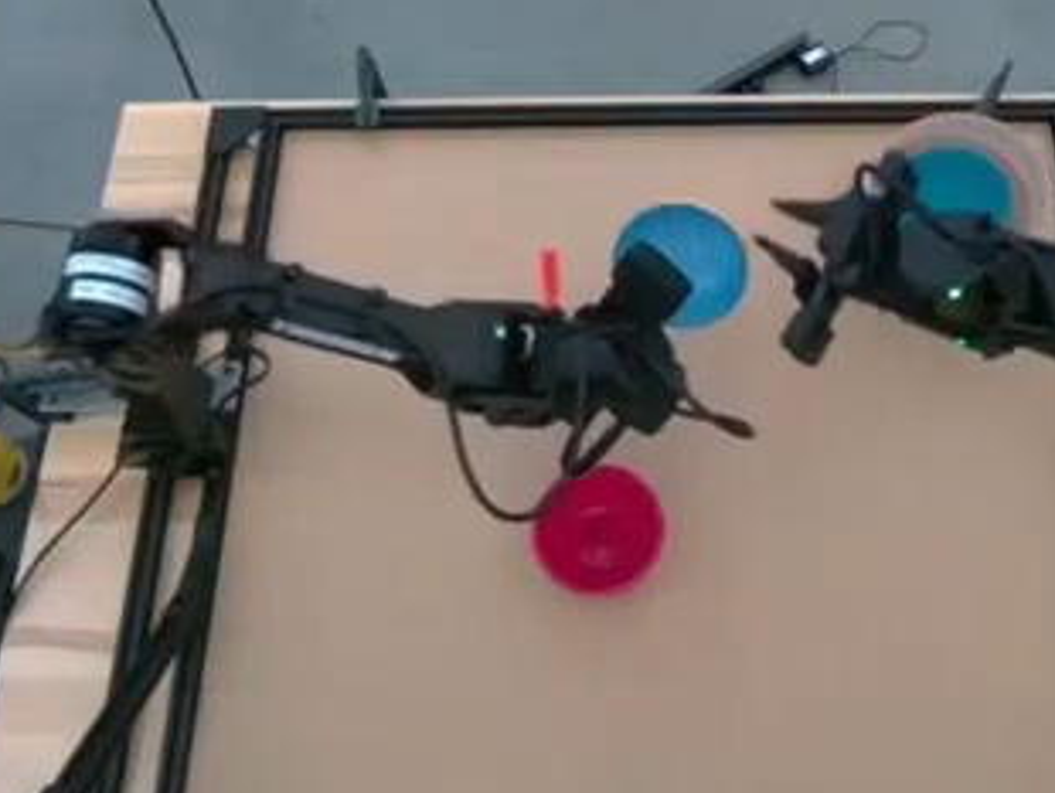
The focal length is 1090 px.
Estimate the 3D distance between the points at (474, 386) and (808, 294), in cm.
27.2
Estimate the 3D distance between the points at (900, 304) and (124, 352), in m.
0.541
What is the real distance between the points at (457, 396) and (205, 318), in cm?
17.8
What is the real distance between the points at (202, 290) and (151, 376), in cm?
16.5
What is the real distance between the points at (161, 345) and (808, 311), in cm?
45.6
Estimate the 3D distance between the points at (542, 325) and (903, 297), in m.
0.272
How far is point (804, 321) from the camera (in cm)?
83.4
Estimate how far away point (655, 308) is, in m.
0.875
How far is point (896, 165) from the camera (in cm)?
85.3
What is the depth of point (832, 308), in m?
0.857
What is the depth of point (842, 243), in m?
0.789
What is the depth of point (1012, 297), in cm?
76.5
